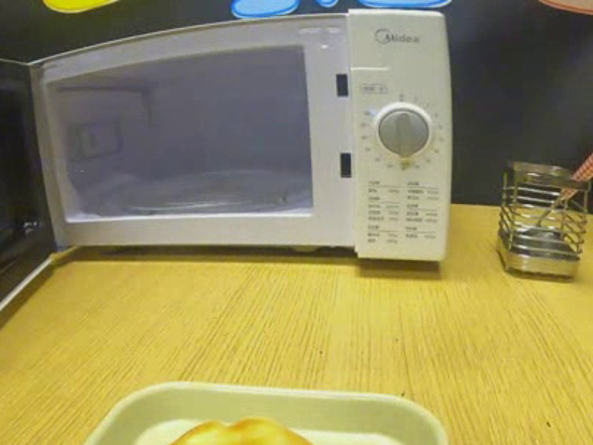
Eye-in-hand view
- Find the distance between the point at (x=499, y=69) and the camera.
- 64.6 cm
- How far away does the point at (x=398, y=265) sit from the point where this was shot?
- 44.1 cm
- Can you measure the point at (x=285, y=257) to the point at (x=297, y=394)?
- 26.2 cm
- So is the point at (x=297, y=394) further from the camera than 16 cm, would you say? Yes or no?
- yes
